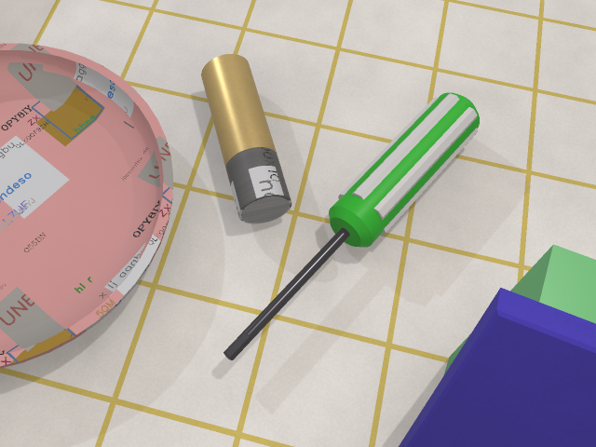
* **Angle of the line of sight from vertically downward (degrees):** 29
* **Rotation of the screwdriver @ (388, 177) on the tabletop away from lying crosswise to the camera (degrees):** 50
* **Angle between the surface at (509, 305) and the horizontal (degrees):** 17
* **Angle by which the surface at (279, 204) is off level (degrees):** 90
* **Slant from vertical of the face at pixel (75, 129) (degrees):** 90
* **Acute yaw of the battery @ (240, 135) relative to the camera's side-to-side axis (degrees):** 75
